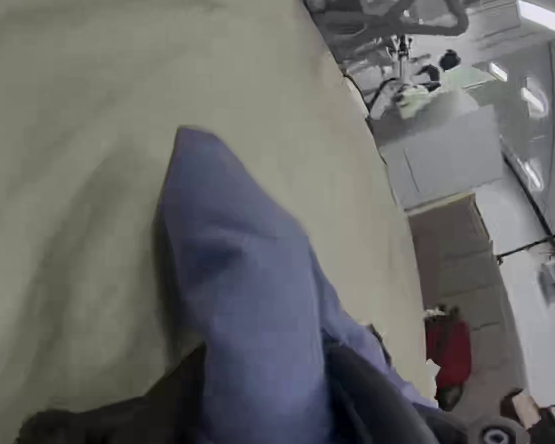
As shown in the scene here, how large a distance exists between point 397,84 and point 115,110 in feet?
10.37

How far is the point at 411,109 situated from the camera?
10.433 ft

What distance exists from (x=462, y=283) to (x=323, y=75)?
0.97 m

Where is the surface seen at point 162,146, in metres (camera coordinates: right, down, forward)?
(-0.050, -0.033, 0.114)

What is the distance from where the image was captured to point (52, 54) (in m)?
0.07

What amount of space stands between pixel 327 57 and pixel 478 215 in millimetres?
990

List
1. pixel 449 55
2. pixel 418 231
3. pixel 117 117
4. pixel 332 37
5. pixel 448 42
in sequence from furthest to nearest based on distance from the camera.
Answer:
pixel 448 42 > pixel 449 55 > pixel 418 231 > pixel 332 37 > pixel 117 117

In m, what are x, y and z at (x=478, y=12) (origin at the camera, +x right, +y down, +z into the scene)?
(4.020, -4.083, 3.632)

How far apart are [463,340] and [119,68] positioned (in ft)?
3.46

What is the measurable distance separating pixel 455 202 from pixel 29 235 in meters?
1.50

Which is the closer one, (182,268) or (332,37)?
(182,268)

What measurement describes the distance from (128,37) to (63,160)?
0.255 feet

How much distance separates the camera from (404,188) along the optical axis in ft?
10.93

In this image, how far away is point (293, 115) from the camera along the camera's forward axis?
10.95 inches

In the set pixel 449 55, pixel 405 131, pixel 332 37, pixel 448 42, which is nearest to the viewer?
pixel 332 37

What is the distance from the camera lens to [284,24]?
0.39 m

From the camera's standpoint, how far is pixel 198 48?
158 mm

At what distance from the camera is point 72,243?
74 mm

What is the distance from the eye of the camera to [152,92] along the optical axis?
116 mm

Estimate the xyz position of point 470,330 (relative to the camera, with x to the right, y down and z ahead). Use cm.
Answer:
(70.4, 41.0, 84.2)

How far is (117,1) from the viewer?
103mm

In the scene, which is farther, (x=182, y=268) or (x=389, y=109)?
(x=389, y=109)

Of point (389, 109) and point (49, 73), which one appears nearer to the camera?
point (49, 73)
